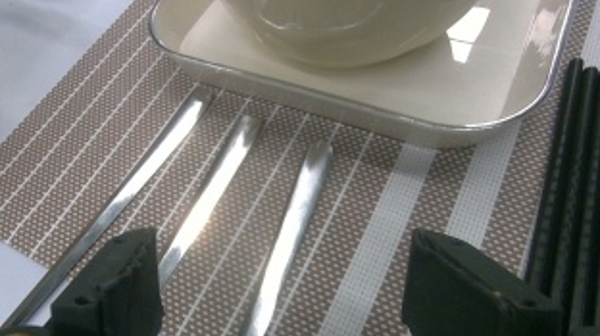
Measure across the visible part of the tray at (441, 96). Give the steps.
Physical size: about 12.9 cm
Opposite edges: (185, 72), (554, 72)
Apparent size = 554 - 185 = 369 px
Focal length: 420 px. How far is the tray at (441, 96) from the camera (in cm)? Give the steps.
Depth = focal length * physical size / apparent size = 420 * 12.9 / 369 = 14.7 cm
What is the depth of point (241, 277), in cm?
13.5
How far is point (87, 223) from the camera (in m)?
0.152
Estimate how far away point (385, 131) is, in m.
0.148
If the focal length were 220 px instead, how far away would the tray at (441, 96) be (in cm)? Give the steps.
Depth = focal length * physical size / apparent size = 220 * 12.9 / 369 = 7.7 cm
